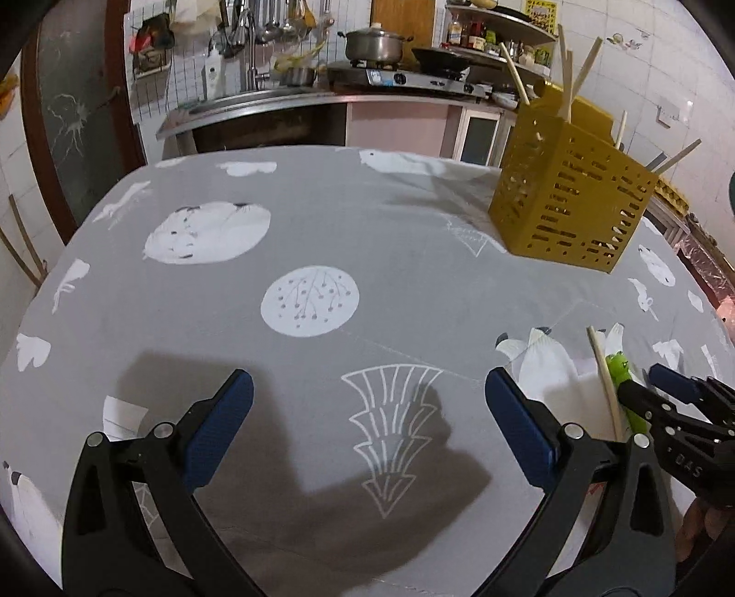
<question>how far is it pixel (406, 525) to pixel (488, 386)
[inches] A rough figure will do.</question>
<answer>3 in</answer>
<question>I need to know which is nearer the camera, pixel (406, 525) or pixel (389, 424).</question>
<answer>pixel (406, 525)</answer>
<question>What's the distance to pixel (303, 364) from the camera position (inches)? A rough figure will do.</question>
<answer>6 in</answer>
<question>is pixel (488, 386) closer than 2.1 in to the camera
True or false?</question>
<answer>false</answer>
